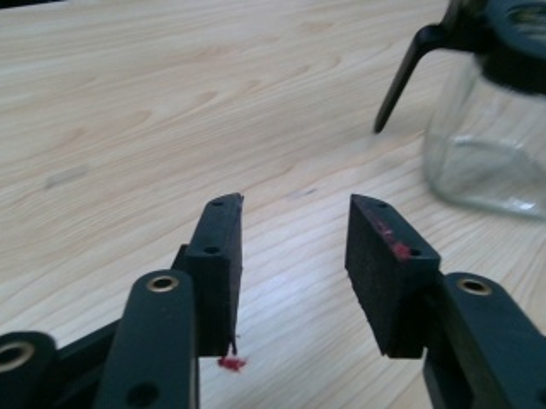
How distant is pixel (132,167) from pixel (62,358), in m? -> 0.157
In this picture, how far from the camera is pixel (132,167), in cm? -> 20.3
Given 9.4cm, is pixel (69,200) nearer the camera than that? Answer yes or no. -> No.
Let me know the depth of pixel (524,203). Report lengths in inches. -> 7.3
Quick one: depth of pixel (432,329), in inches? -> 2.8
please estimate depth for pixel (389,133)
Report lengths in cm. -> 24.2
